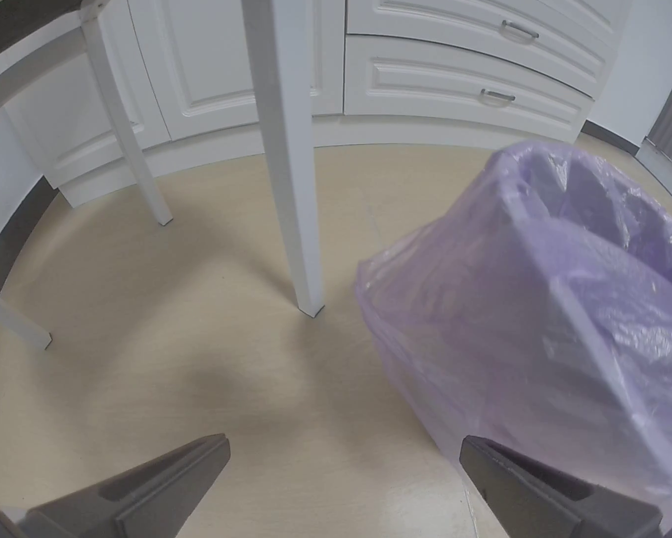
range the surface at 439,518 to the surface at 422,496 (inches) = 1.3
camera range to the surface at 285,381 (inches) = 10.7
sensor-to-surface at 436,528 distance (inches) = 6.5
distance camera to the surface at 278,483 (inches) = 7.9
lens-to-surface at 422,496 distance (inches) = 7.4
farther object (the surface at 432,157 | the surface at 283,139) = surface at 432,157
